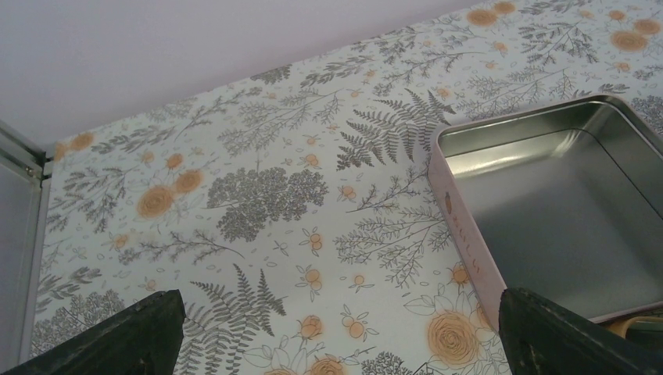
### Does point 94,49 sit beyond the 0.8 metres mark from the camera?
no

